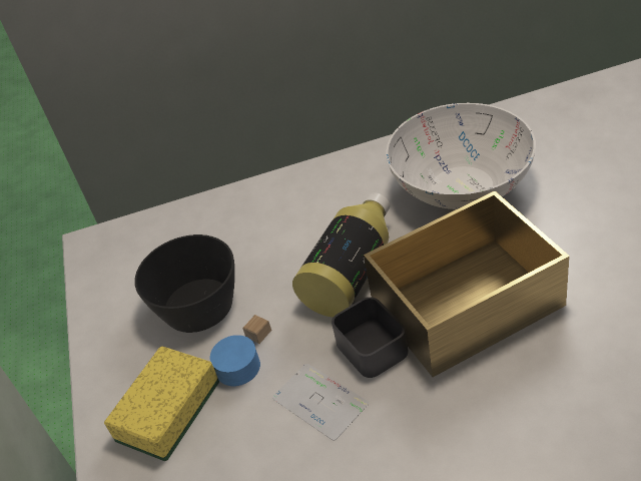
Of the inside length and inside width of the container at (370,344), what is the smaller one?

Roughly 2.0 inches

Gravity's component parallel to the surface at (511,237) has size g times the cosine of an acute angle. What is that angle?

Roughly 0°

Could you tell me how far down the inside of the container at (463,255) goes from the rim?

Roughly 2.7 inches

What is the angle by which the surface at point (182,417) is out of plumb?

Roughly 0°

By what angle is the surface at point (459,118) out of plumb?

Roughly 25°

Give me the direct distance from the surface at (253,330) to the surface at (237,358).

Roughly 1.7 inches

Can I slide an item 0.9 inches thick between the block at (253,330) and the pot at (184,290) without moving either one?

Yes

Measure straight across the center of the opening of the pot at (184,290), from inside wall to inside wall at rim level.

Roughly 4.2 inches

